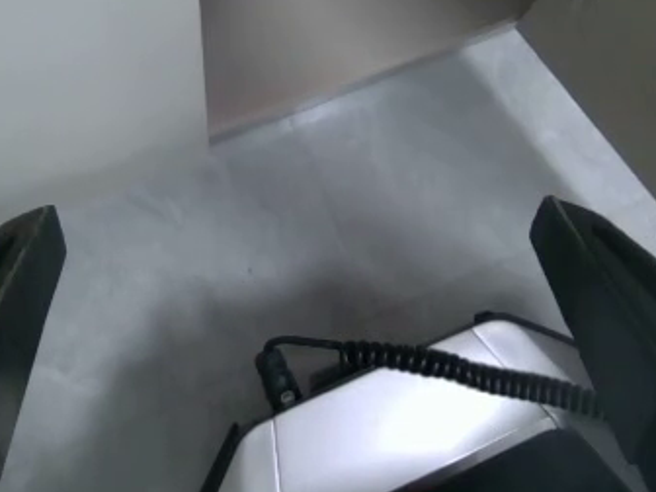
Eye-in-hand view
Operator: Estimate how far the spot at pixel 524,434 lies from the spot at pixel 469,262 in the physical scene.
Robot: In the real scene, the spot at pixel 469,262 and the spot at pixel 524,434 are separated by 311 mm, point to point.
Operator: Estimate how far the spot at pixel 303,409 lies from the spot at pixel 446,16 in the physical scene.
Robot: In the real scene, the spot at pixel 446,16 and the spot at pixel 303,409 are separated by 489 mm, point to point.
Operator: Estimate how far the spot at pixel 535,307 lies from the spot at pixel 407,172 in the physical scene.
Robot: In the real scene, the spot at pixel 407,172 and the spot at pixel 535,307 are separated by 225 mm, point to point.
